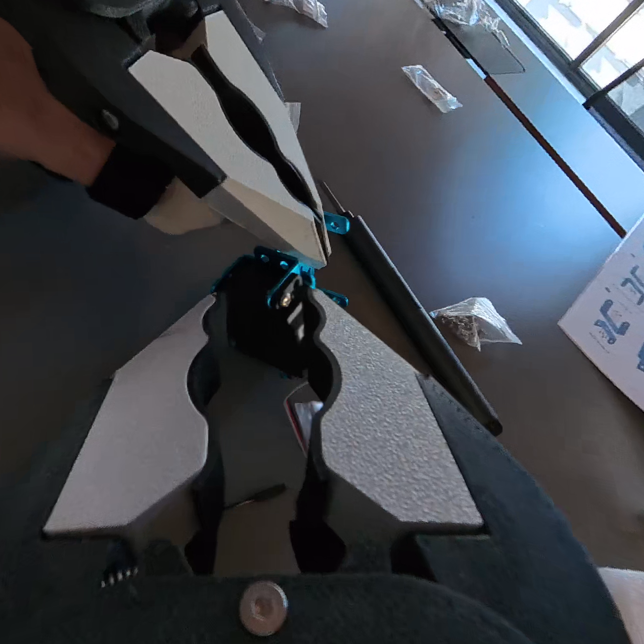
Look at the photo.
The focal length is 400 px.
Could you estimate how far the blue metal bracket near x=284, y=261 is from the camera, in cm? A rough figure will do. 17 centimeters, roughly.
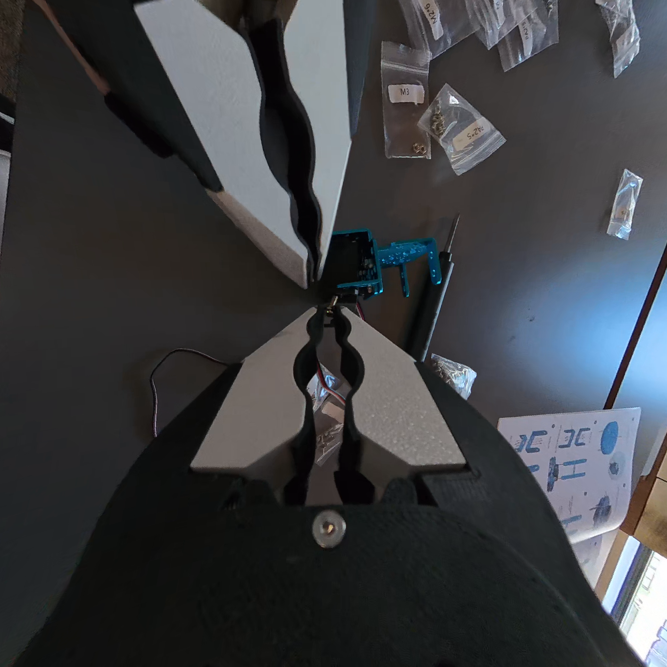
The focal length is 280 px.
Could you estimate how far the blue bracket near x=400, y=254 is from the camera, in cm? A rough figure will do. 16 centimeters, roughly.
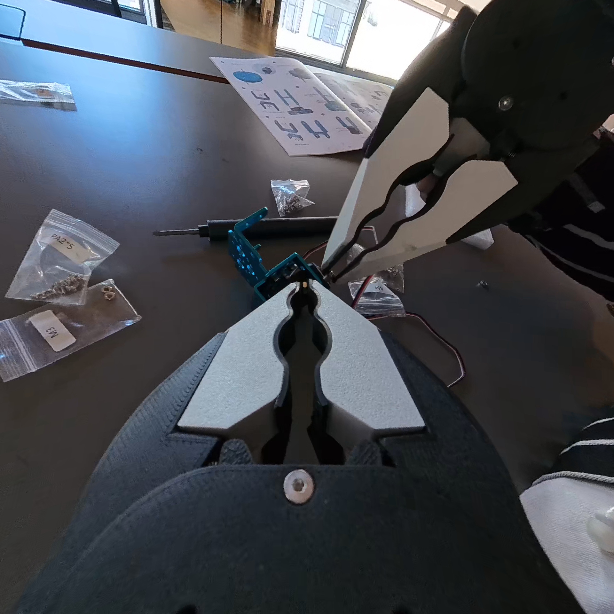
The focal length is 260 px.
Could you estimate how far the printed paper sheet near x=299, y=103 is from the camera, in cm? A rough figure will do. 41 centimeters, roughly.
